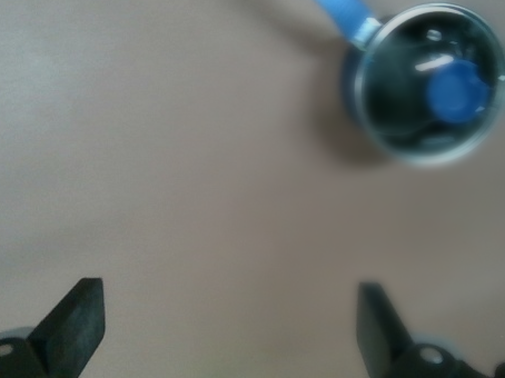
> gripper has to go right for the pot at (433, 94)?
yes
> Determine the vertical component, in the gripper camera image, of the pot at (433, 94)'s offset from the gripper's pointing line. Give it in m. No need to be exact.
0.09 meters up
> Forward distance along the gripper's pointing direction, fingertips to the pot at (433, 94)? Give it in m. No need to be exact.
0.27 meters
